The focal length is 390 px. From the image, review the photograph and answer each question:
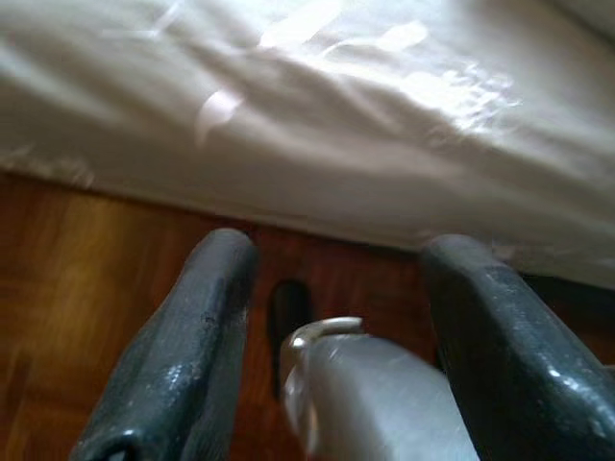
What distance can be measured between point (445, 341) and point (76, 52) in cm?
26.2

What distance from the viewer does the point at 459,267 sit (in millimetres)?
80

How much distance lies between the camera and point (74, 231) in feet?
2.138

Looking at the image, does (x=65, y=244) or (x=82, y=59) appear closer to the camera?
(x=82, y=59)

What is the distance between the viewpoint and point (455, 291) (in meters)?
0.081

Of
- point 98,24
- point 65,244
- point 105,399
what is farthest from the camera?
point 65,244

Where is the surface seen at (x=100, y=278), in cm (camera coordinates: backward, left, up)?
(-64.5, 35.5, -8.1)

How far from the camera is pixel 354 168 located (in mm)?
251

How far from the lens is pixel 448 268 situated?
85mm

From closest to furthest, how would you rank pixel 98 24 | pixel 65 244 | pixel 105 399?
pixel 105 399, pixel 98 24, pixel 65 244

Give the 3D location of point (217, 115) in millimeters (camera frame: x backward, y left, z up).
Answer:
(-241, 59, 72)

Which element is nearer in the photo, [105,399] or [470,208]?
[105,399]

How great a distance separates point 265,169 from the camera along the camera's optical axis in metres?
0.260

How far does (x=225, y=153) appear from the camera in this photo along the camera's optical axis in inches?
10.00

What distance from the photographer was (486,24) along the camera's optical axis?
0.769 ft

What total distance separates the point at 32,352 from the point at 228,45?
2.176 feet

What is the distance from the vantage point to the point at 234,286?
0.076 meters

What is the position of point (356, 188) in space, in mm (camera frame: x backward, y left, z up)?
(-262, -31, 28)

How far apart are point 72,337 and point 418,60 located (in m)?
0.678

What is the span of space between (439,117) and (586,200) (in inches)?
4.54

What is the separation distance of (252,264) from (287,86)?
16.7 centimetres

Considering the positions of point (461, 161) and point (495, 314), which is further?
point (461, 161)

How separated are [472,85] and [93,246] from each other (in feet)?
2.090
